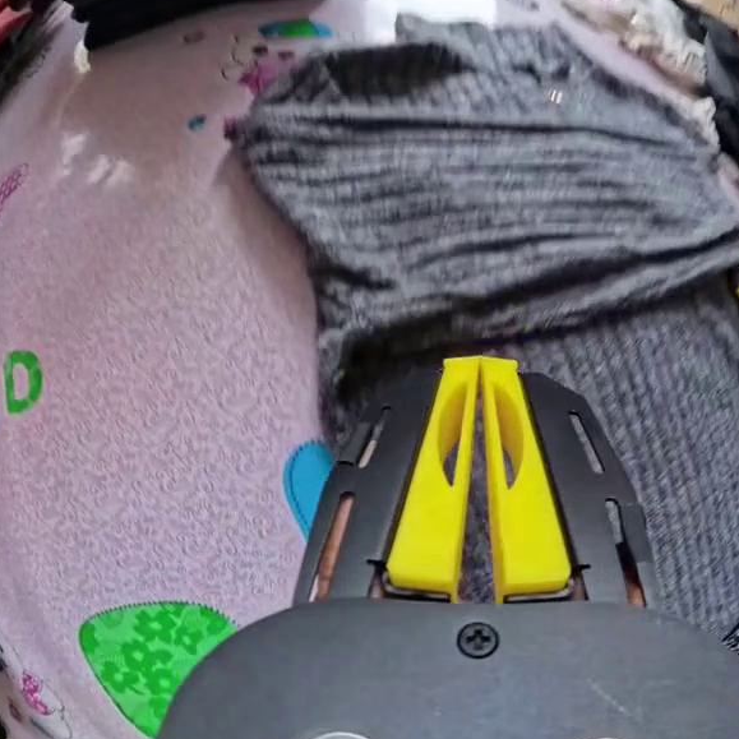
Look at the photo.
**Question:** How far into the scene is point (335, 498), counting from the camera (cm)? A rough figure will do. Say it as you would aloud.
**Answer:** Eight centimetres.

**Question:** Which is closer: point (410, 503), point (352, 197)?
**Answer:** Point (410, 503).

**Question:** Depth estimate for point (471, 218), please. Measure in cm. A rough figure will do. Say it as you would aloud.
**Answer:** Twenty-three centimetres.

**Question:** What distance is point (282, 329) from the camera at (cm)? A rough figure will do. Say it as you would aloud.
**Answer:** Twenty-three centimetres.

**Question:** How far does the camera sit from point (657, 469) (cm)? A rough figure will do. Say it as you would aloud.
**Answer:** Twenty-three centimetres.

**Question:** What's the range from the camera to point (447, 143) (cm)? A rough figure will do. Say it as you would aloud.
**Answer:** Twenty-five centimetres.

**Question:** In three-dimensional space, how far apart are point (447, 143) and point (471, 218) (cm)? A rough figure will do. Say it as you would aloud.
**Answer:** Eight centimetres.

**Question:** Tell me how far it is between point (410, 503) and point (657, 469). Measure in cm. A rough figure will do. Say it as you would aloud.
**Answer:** Twenty-nine centimetres.

